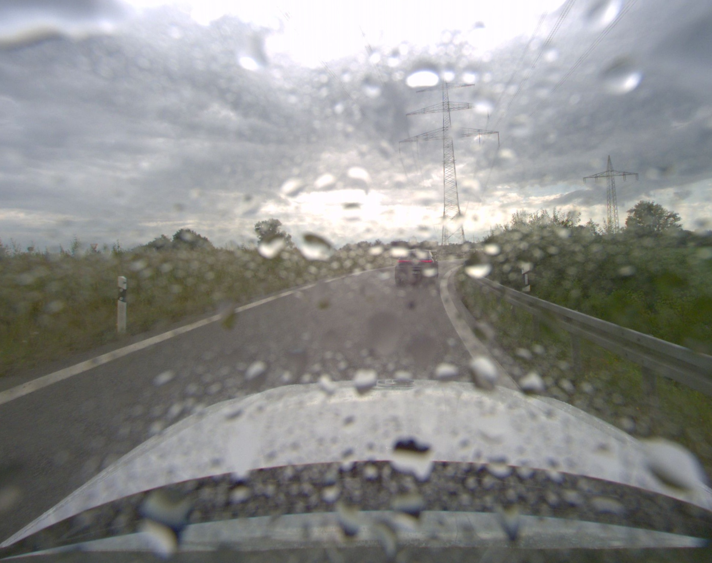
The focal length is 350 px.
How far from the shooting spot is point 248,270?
19577mm

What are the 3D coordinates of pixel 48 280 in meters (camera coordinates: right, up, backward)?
(-8.93, 0.07, -11.01)

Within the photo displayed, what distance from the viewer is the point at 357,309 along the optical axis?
9.07 metres

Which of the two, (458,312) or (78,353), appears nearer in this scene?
(78,353)

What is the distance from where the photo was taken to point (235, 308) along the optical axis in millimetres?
9141

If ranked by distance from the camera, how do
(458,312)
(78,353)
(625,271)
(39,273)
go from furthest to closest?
(625,271), (39,273), (458,312), (78,353)

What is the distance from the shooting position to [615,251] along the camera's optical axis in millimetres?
12106

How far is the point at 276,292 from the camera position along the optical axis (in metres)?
12.5

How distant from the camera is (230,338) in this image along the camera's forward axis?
250 inches

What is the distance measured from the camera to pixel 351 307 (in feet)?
31.0

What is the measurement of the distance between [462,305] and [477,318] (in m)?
1.65

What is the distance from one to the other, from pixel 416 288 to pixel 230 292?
7095 mm

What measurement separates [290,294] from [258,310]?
2.92 meters

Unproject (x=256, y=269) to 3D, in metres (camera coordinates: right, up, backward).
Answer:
(-5.86, 0.76, -21.53)

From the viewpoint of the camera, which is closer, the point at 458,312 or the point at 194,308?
the point at 458,312

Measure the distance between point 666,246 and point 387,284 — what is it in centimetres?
1021

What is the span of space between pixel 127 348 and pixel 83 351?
2.46ft

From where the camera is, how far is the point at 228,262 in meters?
19.1

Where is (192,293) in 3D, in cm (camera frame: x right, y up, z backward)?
(-633, -41, -1437)

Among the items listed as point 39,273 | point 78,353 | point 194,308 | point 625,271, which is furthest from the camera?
point 625,271

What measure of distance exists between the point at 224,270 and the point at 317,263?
1269 centimetres

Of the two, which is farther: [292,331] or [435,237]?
[435,237]

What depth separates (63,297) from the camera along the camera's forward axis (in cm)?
1093
